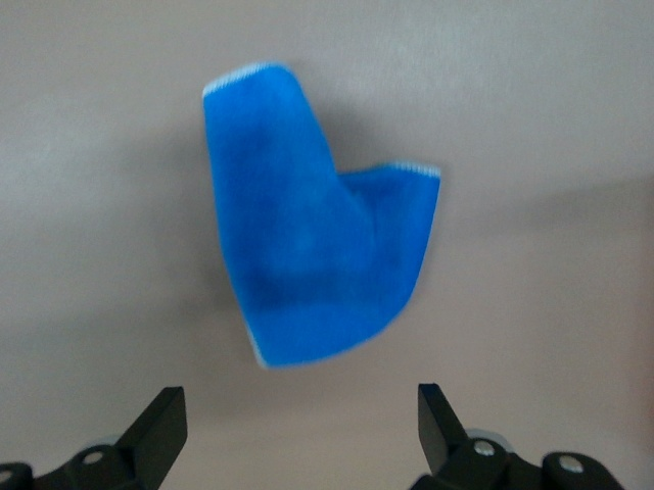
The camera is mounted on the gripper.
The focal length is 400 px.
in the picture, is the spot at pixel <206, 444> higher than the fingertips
No.
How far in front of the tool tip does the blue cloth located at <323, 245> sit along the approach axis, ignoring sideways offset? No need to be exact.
5 inches.
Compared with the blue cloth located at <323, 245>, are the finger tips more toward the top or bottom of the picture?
Bottom.
